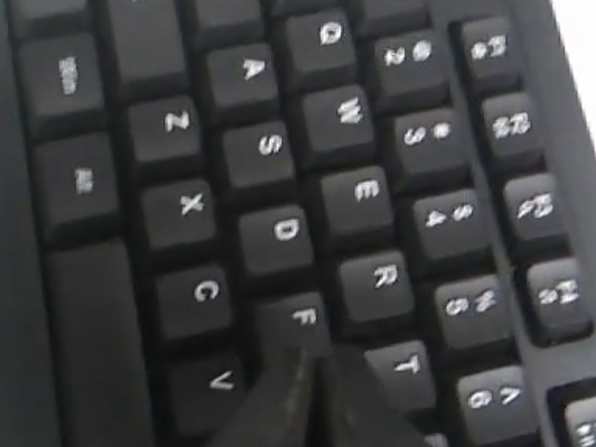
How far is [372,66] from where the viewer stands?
6.88 inches

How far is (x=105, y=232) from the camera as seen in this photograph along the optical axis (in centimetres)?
16.4

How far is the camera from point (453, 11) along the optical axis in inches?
7.13

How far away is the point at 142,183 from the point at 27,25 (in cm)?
4.6

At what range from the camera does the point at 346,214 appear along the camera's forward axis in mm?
165

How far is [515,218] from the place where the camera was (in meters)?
0.17

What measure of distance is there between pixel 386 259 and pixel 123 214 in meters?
0.06

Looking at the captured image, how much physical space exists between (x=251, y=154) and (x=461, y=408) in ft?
0.23

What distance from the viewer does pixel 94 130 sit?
0.17 metres

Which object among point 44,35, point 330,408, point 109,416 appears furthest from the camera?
point 44,35

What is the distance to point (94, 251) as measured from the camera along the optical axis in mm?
161

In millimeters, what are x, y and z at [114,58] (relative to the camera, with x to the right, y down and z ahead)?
(-41, -37, 172)

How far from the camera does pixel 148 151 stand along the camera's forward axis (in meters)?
0.17

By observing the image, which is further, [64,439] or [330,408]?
[64,439]

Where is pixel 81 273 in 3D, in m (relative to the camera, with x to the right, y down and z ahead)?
(-0.045, 0.010, 0.161)

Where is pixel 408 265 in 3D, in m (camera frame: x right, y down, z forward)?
(0.024, 0.009, 0.166)

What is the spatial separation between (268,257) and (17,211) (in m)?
0.06

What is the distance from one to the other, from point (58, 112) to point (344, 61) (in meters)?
0.06

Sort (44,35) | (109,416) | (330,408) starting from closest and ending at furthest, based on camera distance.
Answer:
(330,408) < (109,416) < (44,35)

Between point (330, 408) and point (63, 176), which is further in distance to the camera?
point (63, 176)

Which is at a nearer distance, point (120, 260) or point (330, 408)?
point (330, 408)

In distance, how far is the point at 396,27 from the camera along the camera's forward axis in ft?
0.59

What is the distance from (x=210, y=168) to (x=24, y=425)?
0.213 feet
